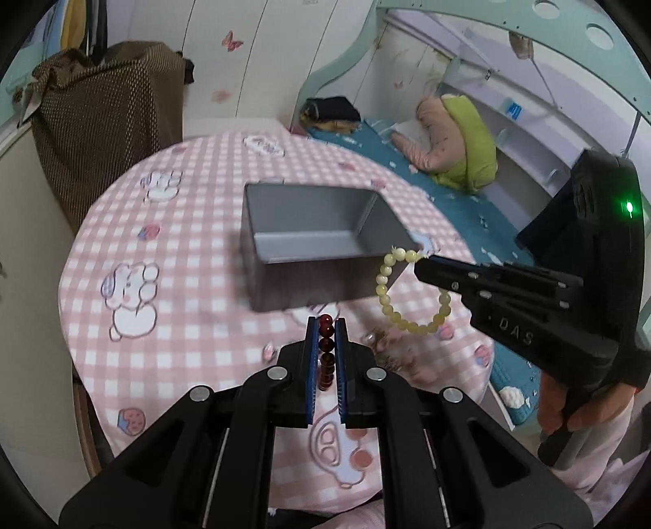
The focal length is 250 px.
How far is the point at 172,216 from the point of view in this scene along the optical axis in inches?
9.54

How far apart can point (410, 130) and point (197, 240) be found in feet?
5.13

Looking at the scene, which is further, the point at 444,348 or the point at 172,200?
the point at 172,200

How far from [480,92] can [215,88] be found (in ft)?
5.98

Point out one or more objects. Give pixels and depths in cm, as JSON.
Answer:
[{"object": "pink checked cloth", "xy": [183, 309], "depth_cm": 18.2}]

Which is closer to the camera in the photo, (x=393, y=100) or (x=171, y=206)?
(x=171, y=206)

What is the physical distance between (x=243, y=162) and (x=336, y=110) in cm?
119.0

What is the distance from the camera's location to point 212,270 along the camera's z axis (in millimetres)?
216

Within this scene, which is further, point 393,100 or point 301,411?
point 393,100

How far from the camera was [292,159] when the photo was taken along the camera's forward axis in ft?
1.30

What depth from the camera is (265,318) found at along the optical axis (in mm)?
202

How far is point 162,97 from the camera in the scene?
560 mm

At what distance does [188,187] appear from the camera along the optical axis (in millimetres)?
282

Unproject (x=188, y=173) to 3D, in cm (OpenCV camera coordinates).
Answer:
(-19.5, -12.6, 30.1)

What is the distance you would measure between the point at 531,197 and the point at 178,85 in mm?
2047

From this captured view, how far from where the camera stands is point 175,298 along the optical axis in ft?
0.61

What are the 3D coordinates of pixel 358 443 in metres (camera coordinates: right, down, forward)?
(0.024, 0.136, 0.150)

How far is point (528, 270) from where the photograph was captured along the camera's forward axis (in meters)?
0.14
